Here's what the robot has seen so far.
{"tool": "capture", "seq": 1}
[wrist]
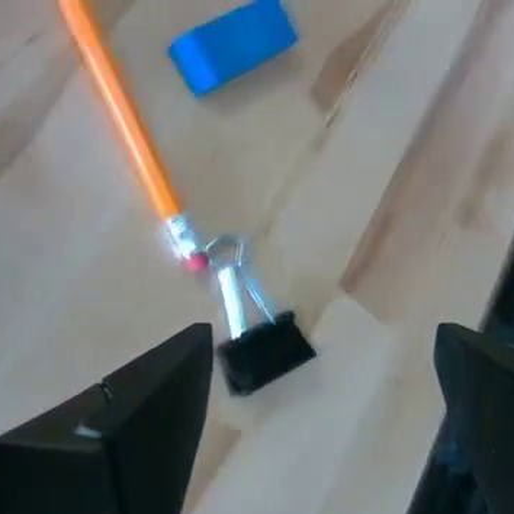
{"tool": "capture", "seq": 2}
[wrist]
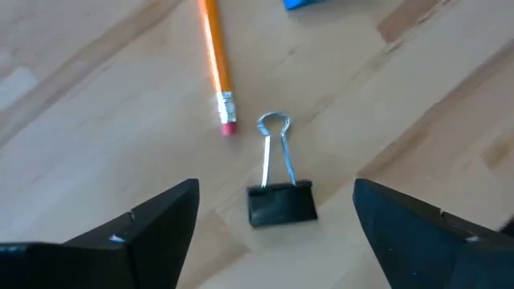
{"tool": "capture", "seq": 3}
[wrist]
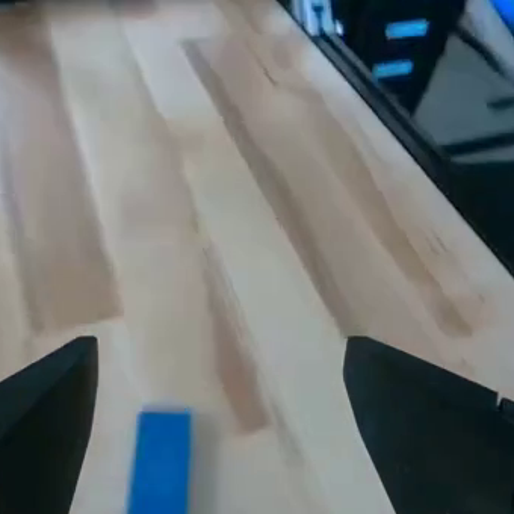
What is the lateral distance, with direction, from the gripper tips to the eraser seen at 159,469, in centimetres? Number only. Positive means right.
-2.0
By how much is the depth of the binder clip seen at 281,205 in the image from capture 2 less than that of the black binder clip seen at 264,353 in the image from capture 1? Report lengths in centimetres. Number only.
4.3
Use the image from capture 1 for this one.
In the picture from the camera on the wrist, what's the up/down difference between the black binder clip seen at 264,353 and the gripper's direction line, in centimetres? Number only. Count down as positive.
3.6
